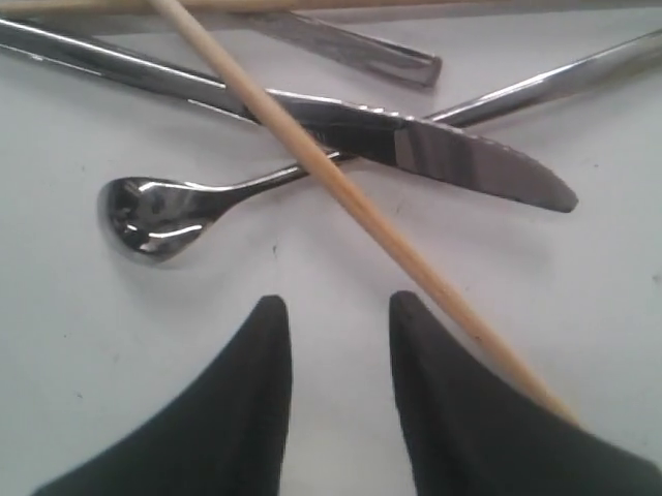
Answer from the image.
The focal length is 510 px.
What distance separates the chopstick at column 352, row 202 from the camera? Roughly is fine.
162 mm
quick q: point column 42, row 43 under 270 mm from the cam? (yes/no)
Yes
Point column 84, row 180 — depth? Roughly is fine.
164 mm
What's the camera's distance to point column 419, row 90? Roughly is fine.
160 mm
Could you tell me how far apart the chopstick at column 352, row 202 and point column 476, row 57 really are? Roughly is fine.
59 mm
